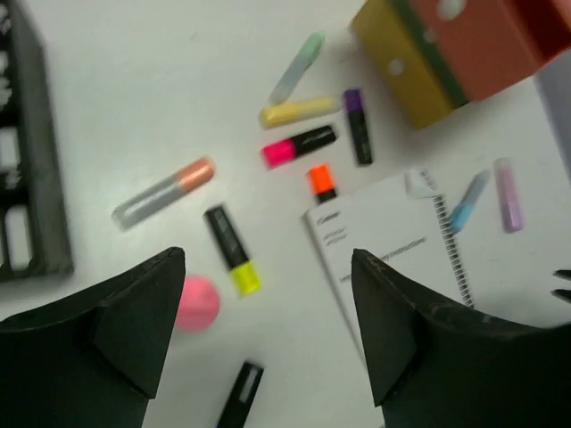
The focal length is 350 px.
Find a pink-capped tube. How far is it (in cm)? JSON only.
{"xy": [510, 207], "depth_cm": 53.6}
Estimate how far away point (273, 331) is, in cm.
40.7
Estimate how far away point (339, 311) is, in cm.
43.6
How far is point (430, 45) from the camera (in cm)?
42.4
